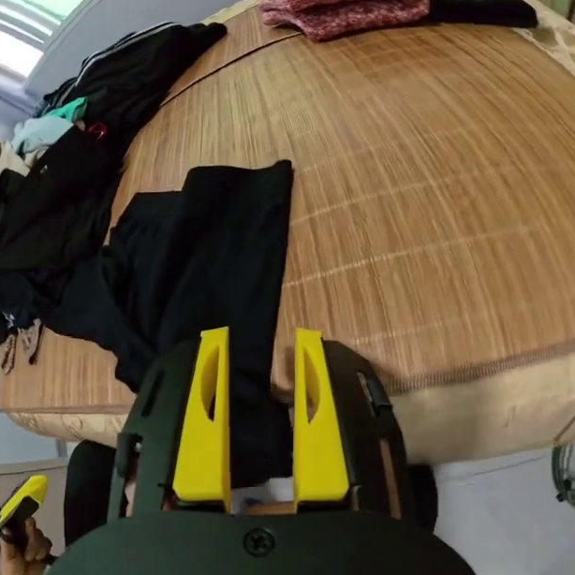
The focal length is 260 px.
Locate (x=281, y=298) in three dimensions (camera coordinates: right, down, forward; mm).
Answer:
(-7, 12, 305)

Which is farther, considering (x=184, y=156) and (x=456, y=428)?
(x=184, y=156)

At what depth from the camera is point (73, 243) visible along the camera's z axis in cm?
52.7

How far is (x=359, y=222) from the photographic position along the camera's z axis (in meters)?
0.30

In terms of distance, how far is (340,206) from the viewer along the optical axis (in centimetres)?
31.7

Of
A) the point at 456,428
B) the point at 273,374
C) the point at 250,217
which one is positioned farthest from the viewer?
the point at 250,217

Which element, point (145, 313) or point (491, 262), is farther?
point (145, 313)

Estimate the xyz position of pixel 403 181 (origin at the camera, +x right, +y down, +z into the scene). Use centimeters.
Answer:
(14.1, -13.4, 29.7)

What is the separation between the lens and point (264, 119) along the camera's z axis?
44.2 cm

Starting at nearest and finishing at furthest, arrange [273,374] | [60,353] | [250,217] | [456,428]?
[456,428], [273,374], [250,217], [60,353]

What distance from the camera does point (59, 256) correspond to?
523mm

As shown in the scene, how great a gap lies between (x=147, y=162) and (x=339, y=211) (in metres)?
0.54

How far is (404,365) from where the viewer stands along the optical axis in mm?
227

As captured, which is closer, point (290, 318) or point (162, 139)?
point (290, 318)

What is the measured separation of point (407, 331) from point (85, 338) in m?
0.59

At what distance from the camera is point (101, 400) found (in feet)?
1.23

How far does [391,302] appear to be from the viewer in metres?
0.25

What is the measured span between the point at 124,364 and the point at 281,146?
43.8 centimetres

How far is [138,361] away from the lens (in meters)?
0.35

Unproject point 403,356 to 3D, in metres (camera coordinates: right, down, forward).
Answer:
(0.112, 0.062, 0.231)

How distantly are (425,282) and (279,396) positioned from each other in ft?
0.64

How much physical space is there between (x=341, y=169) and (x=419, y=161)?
0.334 feet

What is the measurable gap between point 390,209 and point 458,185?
92mm
